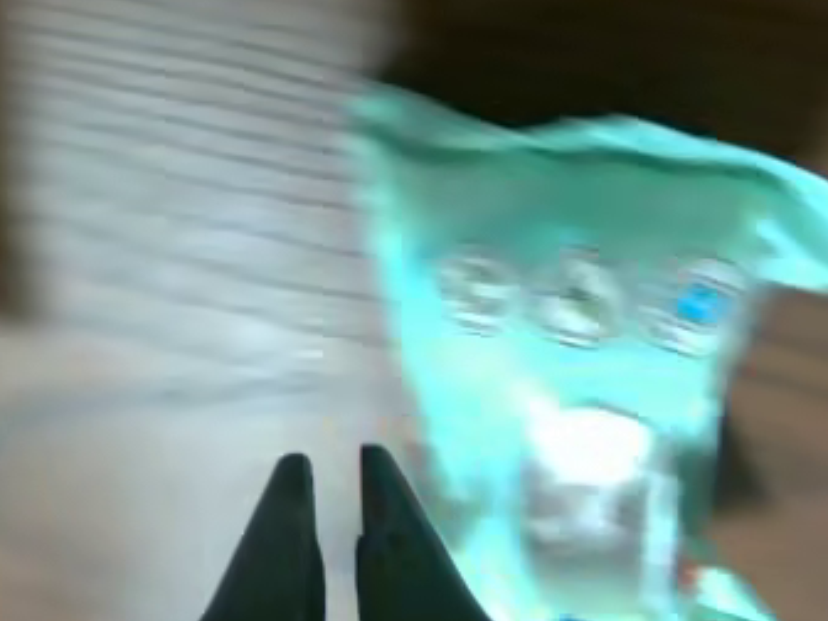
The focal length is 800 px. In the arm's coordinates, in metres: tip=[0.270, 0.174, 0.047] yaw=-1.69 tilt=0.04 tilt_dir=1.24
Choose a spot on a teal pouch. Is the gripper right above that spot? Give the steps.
Teal pouch: pixel (587, 242)
Where the gripper would land: (330, 278)
Error right in the image ≈ 0.036 m
Error up in the image ≈ 0.024 m
Image right, in the arm's axes = (cos(yaw), sin(yaw)) = (cos(-1.69), sin(-1.69)) = (-0.119, -0.993)
Image up, in the arm's axes = (-sin(yaw), cos(yaw)) = (0.993, -0.119)
Move = error right × image right + error up × image up = 0.036 × (-0.119, -0.993) + 0.024 × (0.993, -0.119) = (0.020, -0.039) m
New position = tip + move = (0.270, 0.174) + (0.020, -0.039) = (0.290, 0.135) m
Distance to move = √(0.020² + (-0.039)²) = 0.044 m
Lined up (within 0.02 m)? 0.044 ≥ 0.02, so no
